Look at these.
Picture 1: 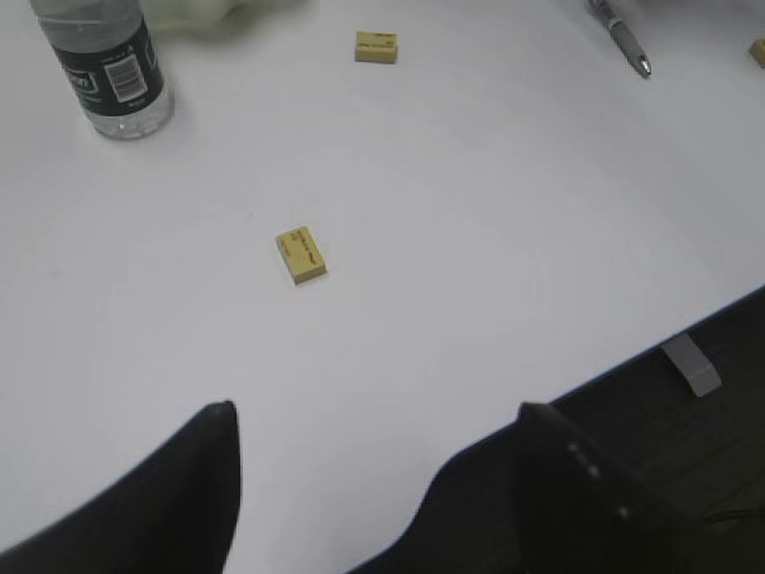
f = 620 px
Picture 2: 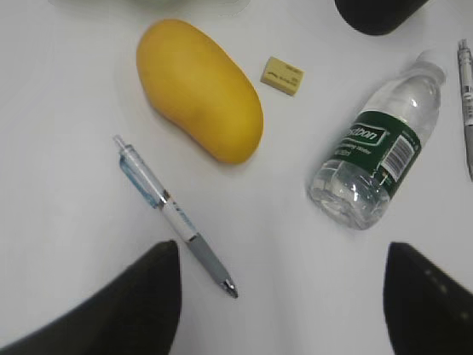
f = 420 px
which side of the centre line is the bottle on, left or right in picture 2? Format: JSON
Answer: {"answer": "right"}
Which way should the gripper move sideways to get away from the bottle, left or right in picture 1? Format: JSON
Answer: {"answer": "right"}
